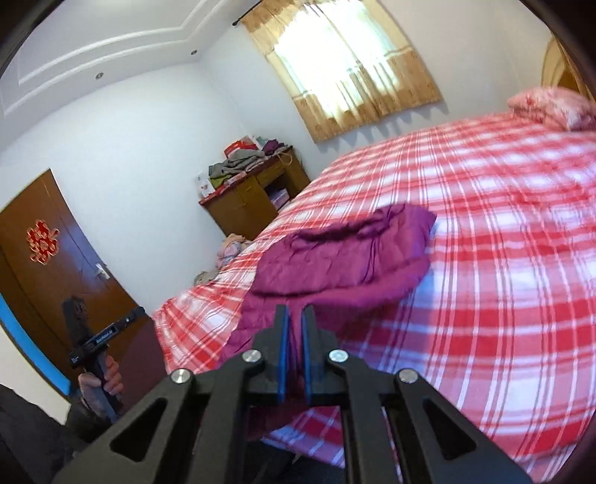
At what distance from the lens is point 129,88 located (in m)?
1.69

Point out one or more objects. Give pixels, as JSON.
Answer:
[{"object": "red-and-white plaid bedspread", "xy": [503, 279]}]

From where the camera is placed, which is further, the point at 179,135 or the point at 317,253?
the point at 179,135

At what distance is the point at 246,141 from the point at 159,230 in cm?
151.2

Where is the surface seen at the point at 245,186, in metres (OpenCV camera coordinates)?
(-0.435, -0.664, 2.140)

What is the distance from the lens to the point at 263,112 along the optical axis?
8.524ft

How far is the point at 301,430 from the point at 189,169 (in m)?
2.66

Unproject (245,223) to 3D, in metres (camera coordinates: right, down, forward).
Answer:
(-0.449, -0.306, 2.266)

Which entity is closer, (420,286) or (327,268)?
(420,286)

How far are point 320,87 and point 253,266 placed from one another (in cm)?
232.2

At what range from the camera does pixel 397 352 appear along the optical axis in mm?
278

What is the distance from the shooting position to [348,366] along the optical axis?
0.236 feet

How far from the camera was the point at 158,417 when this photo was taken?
2.05 inches

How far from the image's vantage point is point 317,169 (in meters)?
2.83

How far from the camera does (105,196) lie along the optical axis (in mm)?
1619

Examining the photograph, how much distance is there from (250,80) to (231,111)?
0.58 m

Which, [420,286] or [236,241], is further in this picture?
[236,241]

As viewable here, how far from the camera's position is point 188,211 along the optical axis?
7.513 ft
